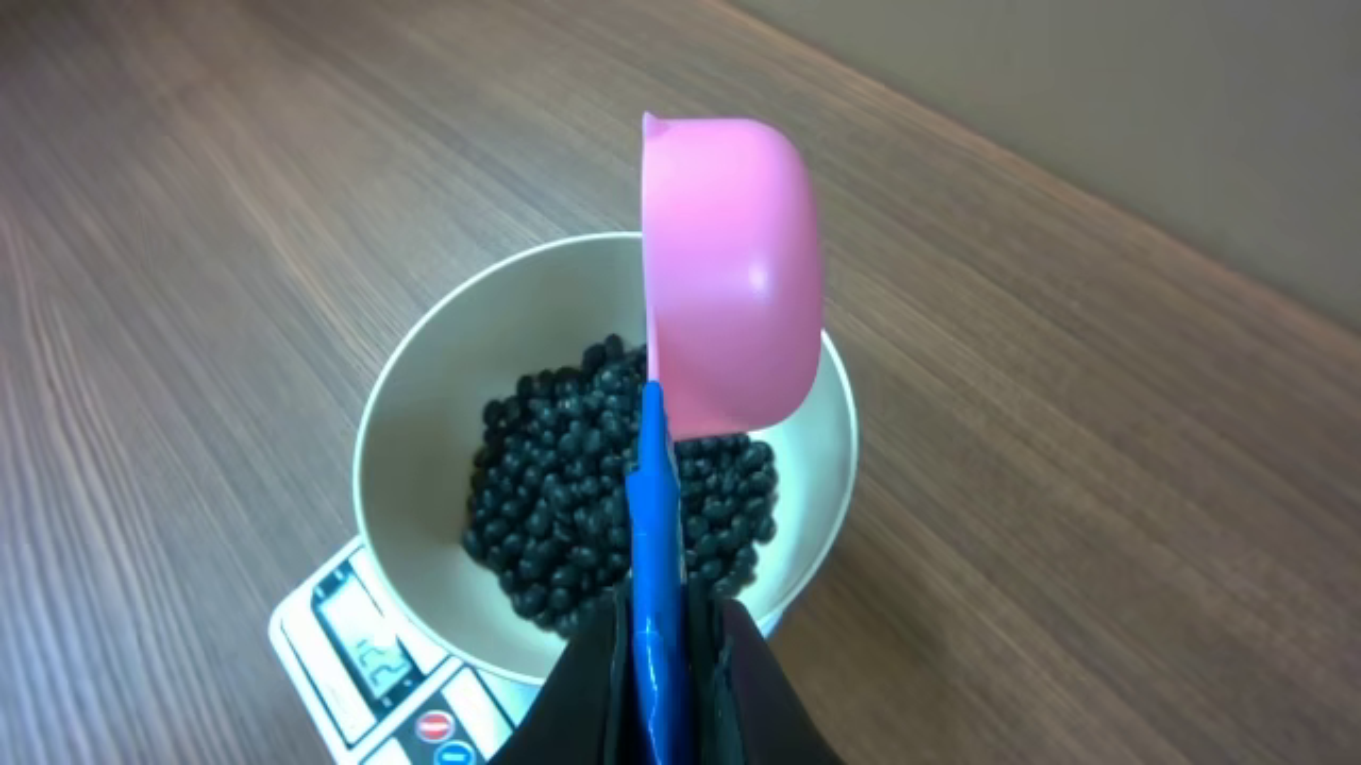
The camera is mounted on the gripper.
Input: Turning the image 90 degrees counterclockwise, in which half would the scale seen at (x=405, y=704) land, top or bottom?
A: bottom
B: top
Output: A
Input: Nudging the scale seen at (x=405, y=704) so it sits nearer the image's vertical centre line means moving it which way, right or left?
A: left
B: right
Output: B
